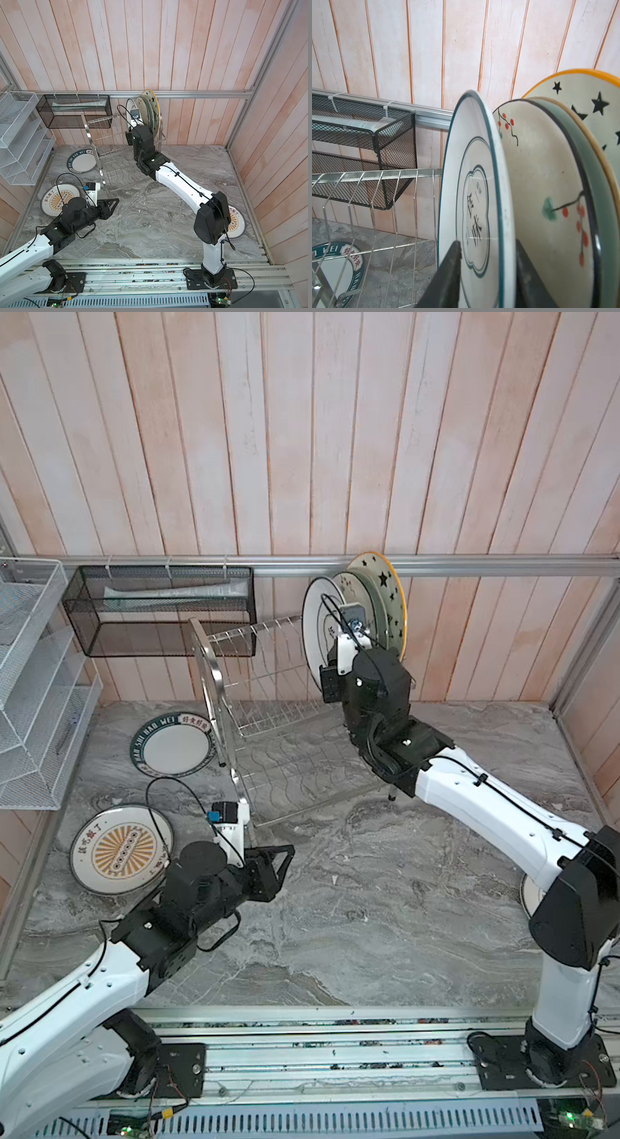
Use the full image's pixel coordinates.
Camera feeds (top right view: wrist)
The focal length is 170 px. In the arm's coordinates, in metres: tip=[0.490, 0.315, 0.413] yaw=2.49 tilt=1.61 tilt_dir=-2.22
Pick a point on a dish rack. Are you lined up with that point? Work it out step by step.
Dish rack: at (356, 176)
Where the gripper would land, going straight down: (488, 250)
Gap right in the image ≈ -0.181 m
Gap up in the image ≈ 0.141 m
Image right, in the arm's axes = (cos(yaw), sin(yaw)) = (cos(2.49), sin(2.49)) = (-0.795, 0.606)
Image up, in the arm's axes = (-sin(yaw), cos(yaw)) = (-0.606, -0.795)
Move = gap right × image right + gap up × image up = -0.181 × (-0.795, 0.606) + 0.141 × (-0.606, -0.795) = (0.058, -0.222) m
Goal = tip + move = (0.490, 0.315) + (0.058, -0.222) = (0.548, 0.093) m
Distance to move = √(0.058² + (-0.222)²) = 0.229 m
Lined up (within 0.02 m)? 0.229 ≥ 0.02, so no
